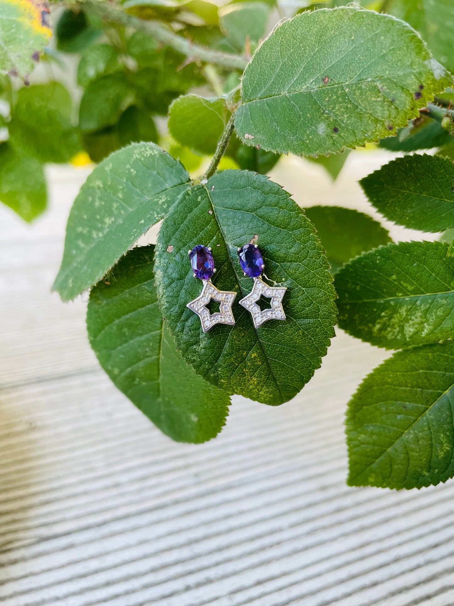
The longest measurement of the amethyst earring at pixel column 209, row 291 is around 0.7 inches.
The estimated width of the green leaf at pixel column 286, row 265 is 1.4 inches.
The width across the amethyst earring at pixel column 209, row 291 works out to 0.4 inches.
